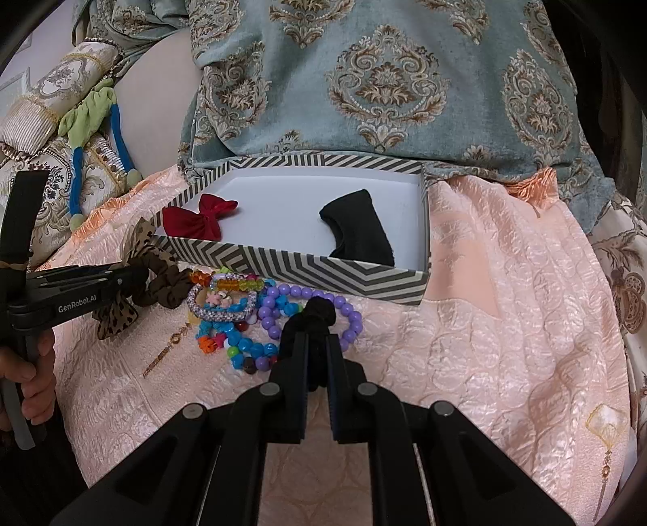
Find the depth of the ribbon at pixel 117,318. Answer in millimetres.
Answer: roughly 171 mm
Taking 300 mm as the threshold, is the pink quilted bedspread at pixel 485,324 beyond it from the camera? Yes or no?
Answer: no
What's the distance to the spot at pixel 187,223 from the camera position in millimetres?
Answer: roughly 263 mm
What's the z-distance of the spot at pixel 417,123 from the camera in millimetres?
Answer: roughly 326 mm
Which lies at a shorter distance from the camera: the spot at pixel 434,362 or the spot at pixel 487,259?
Answer: the spot at pixel 434,362
Check which of the spot at pixel 175,259 and the spot at pixel 460,374 is farther from the camera.
Answer: the spot at pixel 175,259
